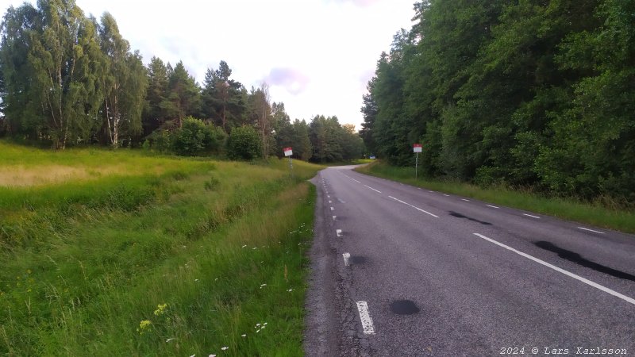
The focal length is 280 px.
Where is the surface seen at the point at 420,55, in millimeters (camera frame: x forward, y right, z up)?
(26875, 9749, 11630)

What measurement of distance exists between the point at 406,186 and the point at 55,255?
21851mm

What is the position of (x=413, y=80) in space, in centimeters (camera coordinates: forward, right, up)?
(2858, 973, 989)

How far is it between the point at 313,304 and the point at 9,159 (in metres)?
31.4

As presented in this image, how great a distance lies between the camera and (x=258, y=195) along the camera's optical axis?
15180 millimetres

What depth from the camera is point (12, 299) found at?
17.8 feet

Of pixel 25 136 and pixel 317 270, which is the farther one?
pixel 25 136

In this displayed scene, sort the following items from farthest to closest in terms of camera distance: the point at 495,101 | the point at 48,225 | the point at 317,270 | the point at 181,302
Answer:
the point at 495,101, the point at 48,225, the point at 317,270, the point at 181,302

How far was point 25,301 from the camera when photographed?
16.8ft

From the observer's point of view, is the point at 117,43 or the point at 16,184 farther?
the point at 117,43

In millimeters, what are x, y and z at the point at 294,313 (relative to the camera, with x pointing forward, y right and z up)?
(3654, -292, -1745)

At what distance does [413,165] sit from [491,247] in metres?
30.3

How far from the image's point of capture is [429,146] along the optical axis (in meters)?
26.4

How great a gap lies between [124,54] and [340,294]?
52063 millimetres

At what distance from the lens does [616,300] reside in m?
3.68

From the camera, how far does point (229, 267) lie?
5.52 m

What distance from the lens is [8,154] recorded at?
26.6m

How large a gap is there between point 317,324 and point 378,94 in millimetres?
40078

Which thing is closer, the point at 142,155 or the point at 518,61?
the point at 518,61

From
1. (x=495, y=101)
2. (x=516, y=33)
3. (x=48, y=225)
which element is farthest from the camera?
(x=495, y=101)

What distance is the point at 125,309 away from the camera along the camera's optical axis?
4.73 m

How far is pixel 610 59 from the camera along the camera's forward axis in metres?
9.62

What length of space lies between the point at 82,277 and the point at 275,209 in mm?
6183
